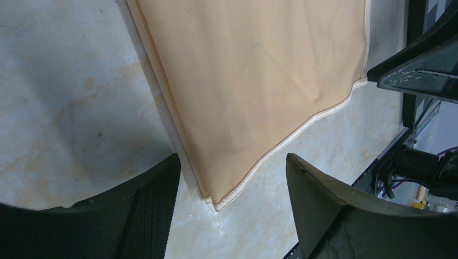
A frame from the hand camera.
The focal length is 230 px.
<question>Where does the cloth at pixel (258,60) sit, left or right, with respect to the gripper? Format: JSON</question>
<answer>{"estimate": "right"}</answer>
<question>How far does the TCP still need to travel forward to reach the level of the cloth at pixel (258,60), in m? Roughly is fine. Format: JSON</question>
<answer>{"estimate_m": 0.07}</answer>
